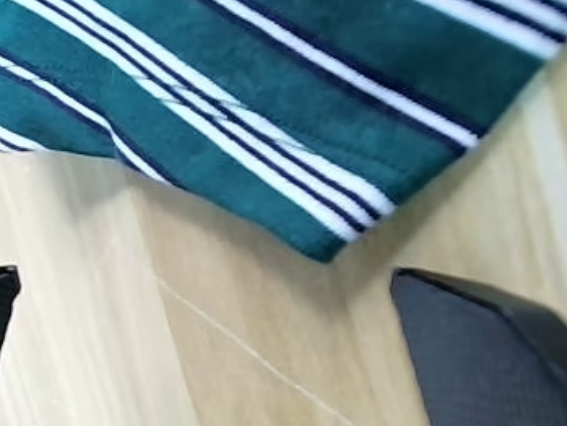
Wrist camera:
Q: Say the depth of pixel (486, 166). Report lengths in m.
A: 0.102 meters
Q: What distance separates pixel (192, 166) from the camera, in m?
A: 0.112 meters
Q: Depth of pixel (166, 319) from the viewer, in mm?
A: 140 millimeters
